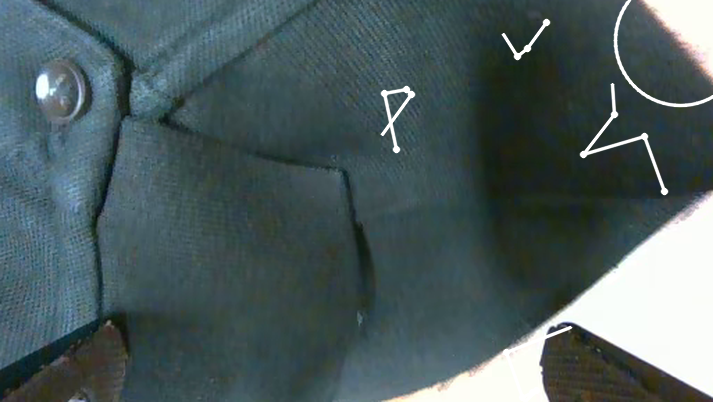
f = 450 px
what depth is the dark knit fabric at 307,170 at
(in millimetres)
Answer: It's 103 mm away.
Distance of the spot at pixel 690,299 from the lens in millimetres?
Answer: It's roughly 118 mm from the lens.
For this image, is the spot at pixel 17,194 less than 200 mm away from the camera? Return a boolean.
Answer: true
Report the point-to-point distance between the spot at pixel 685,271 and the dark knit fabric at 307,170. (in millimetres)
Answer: It comes to 97 mm.
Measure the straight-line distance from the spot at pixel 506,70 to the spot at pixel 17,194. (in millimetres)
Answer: My estimate is 117 mm.
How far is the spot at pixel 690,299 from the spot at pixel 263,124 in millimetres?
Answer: That's roughly 114 mm.
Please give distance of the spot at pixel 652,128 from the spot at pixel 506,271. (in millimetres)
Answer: The distance is about 45 mm.
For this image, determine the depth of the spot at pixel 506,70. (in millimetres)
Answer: It's roughly 99 mm from the lens.
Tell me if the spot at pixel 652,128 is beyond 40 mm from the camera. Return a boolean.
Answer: true
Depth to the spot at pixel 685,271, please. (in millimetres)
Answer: About 117 mm.
